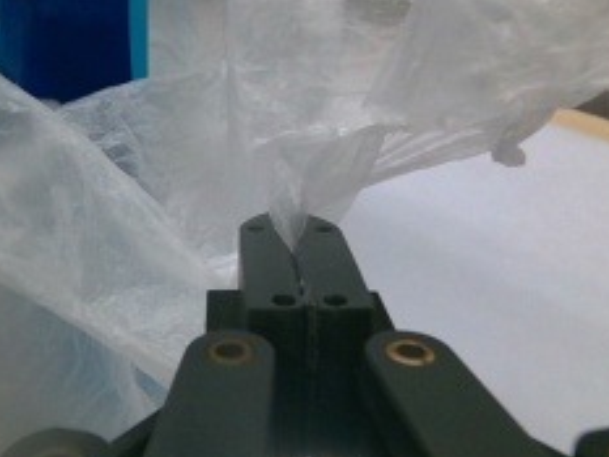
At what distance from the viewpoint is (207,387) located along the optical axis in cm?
6.3

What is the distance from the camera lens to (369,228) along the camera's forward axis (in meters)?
0.363

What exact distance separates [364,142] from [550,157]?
0.337m

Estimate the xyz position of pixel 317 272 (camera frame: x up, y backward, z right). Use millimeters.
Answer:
(-7, -92, 2)

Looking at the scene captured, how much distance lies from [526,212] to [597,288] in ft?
0.221

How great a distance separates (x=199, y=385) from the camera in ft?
0.207

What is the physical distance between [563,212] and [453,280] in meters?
0.098

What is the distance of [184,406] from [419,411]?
2.5cm

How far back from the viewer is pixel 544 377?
0.283 m

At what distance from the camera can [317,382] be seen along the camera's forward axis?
0.270ft

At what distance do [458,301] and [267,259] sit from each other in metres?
0.241

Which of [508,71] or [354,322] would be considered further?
[508,71]

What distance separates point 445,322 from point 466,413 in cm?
25.4

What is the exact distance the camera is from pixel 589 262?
0.341m

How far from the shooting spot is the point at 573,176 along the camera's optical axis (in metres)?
0.403

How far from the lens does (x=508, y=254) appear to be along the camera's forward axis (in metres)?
0.346

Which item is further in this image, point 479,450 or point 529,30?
point 529,30

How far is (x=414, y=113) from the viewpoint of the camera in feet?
0.435

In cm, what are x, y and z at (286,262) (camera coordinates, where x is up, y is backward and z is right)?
(-0.6, -9.5, -0.3)

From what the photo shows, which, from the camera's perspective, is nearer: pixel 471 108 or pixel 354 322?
pixel 354 322

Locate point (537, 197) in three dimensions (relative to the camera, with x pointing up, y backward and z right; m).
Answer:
(0.020, -0.387, 0.148)

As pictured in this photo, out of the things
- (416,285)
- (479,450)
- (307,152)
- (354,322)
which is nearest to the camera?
(479,450)

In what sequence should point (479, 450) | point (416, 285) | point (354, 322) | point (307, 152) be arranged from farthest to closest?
point (416, 285) → point (307, 152) → point (354, 322) → point (479, 450)
